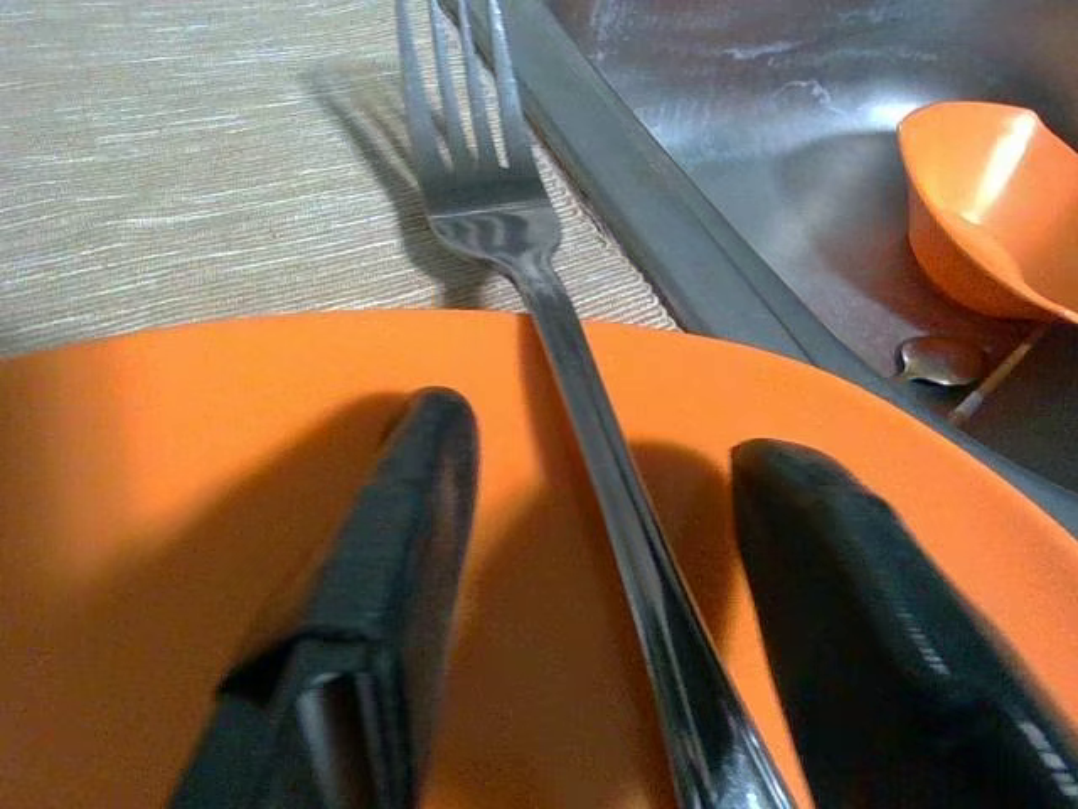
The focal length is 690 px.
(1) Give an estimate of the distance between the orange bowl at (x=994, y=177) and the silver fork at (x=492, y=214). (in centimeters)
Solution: 44.1 cm
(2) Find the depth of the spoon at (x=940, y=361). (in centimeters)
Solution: 38.4 cm
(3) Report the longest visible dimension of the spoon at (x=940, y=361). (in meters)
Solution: 0.047 m
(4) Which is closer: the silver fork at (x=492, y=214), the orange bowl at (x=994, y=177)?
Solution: the silver fork
